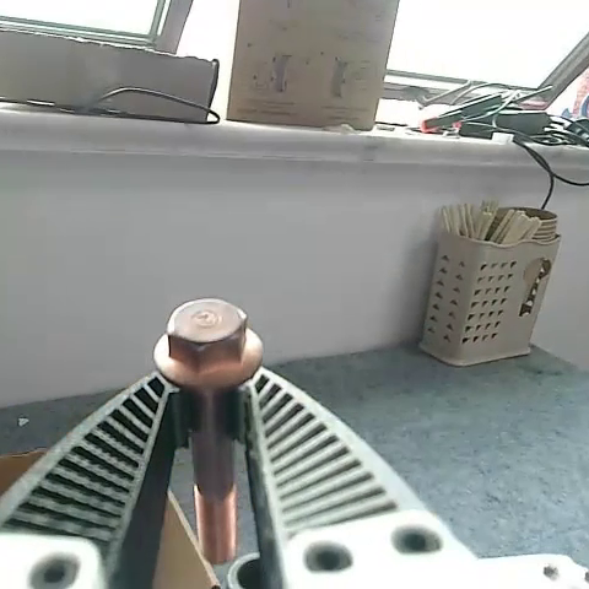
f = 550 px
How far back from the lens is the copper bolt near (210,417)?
121 mm

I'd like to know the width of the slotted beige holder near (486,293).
141 mm

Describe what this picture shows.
A gripper with ribbed fingers holds a copper-coloured hex bolt above a blue-grey surface, with a beige holder of wooden sticks against the wall and boxes and cables on a windowsill behind.

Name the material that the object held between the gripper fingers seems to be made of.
copper-coloured metal

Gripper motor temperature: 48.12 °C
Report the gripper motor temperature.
48.12 °C

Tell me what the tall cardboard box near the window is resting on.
the white windowsill

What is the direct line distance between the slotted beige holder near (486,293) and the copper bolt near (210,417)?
608 mm

